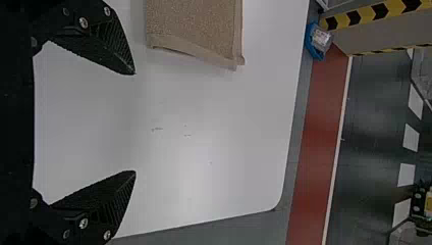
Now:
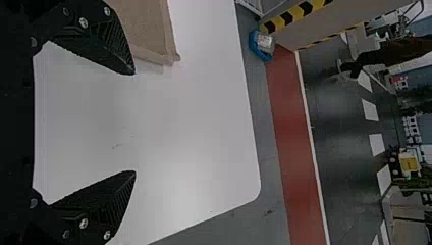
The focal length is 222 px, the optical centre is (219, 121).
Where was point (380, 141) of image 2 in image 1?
[411, 173]
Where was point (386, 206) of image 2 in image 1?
[393, 240]
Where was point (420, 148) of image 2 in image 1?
out of view
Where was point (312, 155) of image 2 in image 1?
[333, 168]
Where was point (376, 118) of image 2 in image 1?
[415, 148]
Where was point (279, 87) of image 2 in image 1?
[321, 90]
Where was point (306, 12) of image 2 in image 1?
[378, 16]
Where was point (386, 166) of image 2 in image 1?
[408, 200]
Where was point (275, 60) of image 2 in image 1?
[326, 61]
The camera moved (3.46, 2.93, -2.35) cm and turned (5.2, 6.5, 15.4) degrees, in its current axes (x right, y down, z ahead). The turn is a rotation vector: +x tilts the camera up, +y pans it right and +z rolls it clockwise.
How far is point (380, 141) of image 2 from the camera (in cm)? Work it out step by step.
Match in image 1: (411, 173)
Lens distortion: small
Corrected for the turn = (411, 173) rotated by (-5.2, -6.5, -15.4) degrees = (382, 143)
Shift in x = 382 − 380 = 2 px, too small to triangulate
Estimated depth ≈ 644.0 cm
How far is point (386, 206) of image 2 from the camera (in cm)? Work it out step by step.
Match in image 1: (393, 240)
Lens distortion: small
Corrected for the turn = (393, 240) rotated by (-5.2, -6.5, -15.4) degrees = (388, 209)
Shift in y = 209 − 206 = 3 px, too small to triangulate
Estimated depth ≈ 505.8 cm
